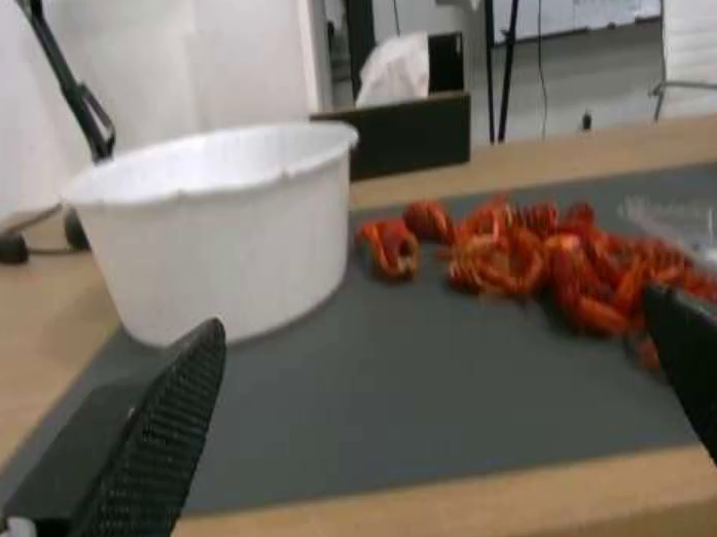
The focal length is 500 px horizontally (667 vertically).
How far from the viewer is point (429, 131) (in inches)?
27.65

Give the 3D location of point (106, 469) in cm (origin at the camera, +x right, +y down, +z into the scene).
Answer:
(-3.8, 2.3, 7.7)

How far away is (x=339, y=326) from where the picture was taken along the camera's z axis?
358 mm

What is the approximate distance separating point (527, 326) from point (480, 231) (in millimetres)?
118

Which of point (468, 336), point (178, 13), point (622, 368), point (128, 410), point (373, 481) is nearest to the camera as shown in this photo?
point (128, 410)

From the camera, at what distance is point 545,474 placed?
218 mm

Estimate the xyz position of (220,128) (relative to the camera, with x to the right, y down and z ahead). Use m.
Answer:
(-0.204, -0.157, 0.759)

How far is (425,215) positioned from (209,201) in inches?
8.60

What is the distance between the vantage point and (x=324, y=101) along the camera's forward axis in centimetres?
82.4

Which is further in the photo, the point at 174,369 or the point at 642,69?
the point at 642,69

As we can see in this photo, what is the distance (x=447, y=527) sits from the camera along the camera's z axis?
20.4 centimetres

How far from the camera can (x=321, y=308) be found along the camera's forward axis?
386 millimetres

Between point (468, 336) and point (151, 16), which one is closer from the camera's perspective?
point (468, 336)

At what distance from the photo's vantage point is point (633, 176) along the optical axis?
57.3 cm

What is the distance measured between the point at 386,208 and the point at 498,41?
219.0 centimetres

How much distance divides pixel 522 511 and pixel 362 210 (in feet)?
1.35

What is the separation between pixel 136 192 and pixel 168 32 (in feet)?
1.17

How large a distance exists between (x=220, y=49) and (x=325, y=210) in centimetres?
44.2

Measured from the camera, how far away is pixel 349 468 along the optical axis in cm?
24.0

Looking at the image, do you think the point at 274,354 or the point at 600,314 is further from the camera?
the point at 274,354

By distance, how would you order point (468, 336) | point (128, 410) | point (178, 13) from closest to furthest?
point (128, 410)
point (468, 336)
point (178, 13)

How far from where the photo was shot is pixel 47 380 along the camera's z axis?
353mm

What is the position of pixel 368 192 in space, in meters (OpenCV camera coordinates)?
(0.015, -0.074, 0.655)
